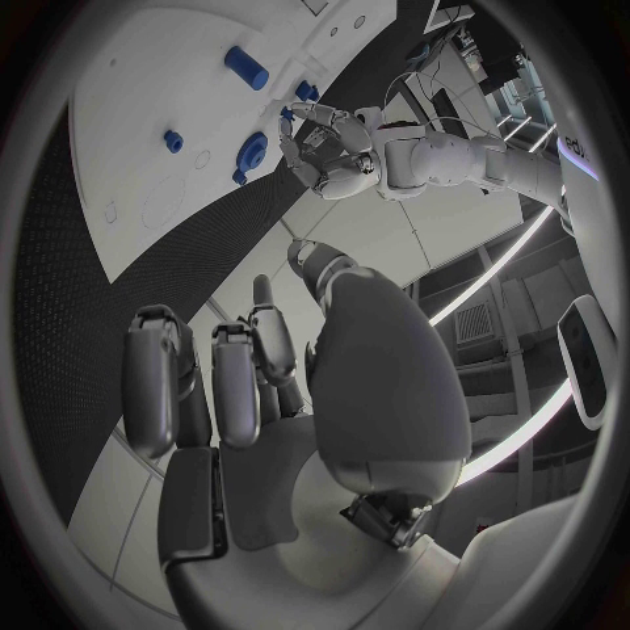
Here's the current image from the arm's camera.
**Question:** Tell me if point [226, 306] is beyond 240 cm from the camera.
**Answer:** No

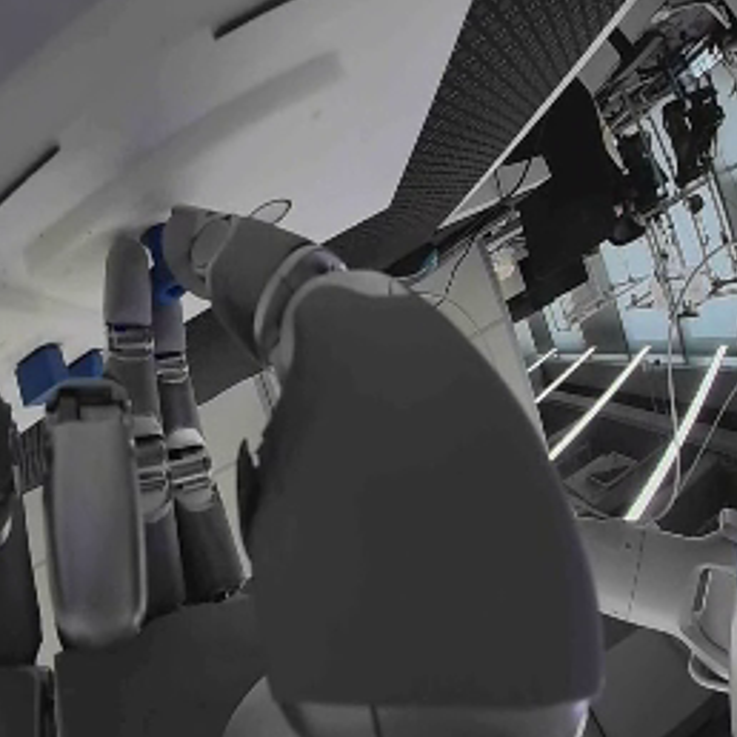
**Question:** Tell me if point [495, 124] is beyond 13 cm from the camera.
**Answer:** Yes

